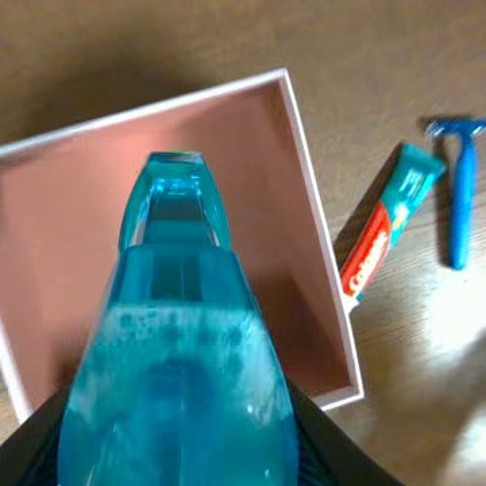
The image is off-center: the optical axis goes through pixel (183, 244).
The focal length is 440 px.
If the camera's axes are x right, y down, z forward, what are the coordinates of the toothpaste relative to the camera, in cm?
17.8, -5.7, 32.9

